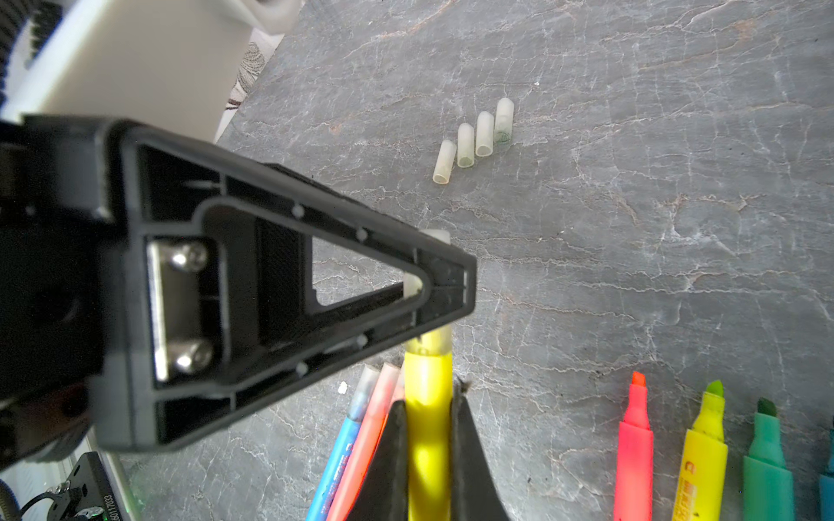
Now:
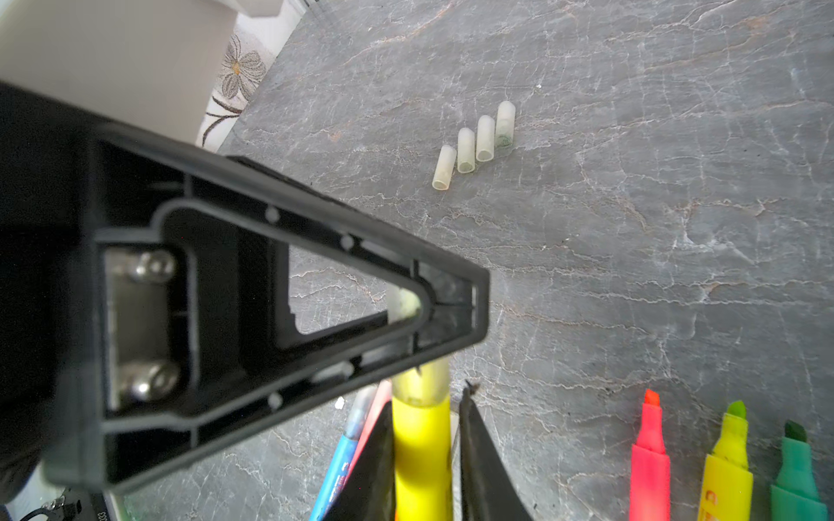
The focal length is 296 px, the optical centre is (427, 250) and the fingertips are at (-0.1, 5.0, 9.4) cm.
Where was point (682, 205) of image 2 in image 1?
[670, 200]
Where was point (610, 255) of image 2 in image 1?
[603, 246]
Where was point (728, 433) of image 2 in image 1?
[706, 410]
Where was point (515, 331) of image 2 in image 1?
[511, 318]
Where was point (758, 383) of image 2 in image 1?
[735, 364]
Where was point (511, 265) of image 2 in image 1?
[508, 256]
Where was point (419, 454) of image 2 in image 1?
[427, 413]
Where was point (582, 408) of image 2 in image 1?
[574, 389]
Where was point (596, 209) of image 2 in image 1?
[590, 204]
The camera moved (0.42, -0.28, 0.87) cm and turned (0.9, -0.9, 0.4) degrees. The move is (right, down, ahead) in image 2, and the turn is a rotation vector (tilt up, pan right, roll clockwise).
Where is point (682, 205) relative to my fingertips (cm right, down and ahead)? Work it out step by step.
Match in image 1: (670, 200)
Lens distortion: small
Corrected for the turn = (670, 200) rotated by (-0.9, 0.9, -0.4) degrees = (677, 202)
Parallax in x = 677 - 682 = -5 px, too small to triangulate
Depth by eye ≈ 18.3 cm
Right of the camera ≈ 15.8 cm
Down from the camera ≈ -2.6 cm
Offset = (right, down, depth) - fingertips = (15.8, -2.6, 18.3) - (-0.1, 5.0, 9.4) = (15.9, -7.6, 8.9) cm
If I closed now, would that point be between the fingertips? no
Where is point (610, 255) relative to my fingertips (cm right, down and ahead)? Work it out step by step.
Match in image 1: (603, 246)
Lens distortion: small
Corrected for the turn = (603, 246) rotated by (-0.9, 0.9, -0.4) degrees = (609, 249)
Parallax in y = 249 - 255 = -6 px, too small to triangulate
Depth by eye ≈ 19.0 cm
Right of the camera = (x - centre x) × depth / focal length = (610 - 427) × 19.0 / 296 = 11.7 cm
Down from the camera = (y - centre y) × depth / focal length = (255 - 250) × 19.0 / 296 = 0.3 cm
Offset = (right, down, depth) - fingertips = (11.7, 0.3, 19.0) - (-0.1, 5.0, 9.4) = (11.8, -4.7, 9.6) cm
If I closed now, would that point be between the fingertips? no
